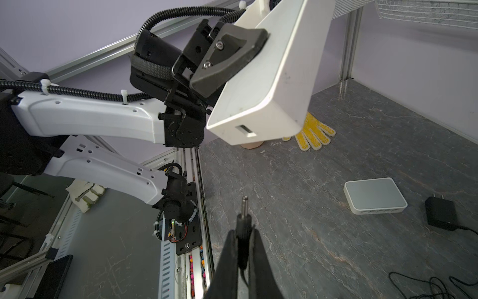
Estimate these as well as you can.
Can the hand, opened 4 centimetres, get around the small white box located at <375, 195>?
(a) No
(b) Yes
a
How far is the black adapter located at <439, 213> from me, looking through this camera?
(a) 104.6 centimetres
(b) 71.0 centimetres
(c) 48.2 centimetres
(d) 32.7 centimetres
d
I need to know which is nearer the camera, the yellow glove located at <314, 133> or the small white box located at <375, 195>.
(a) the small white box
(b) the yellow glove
a
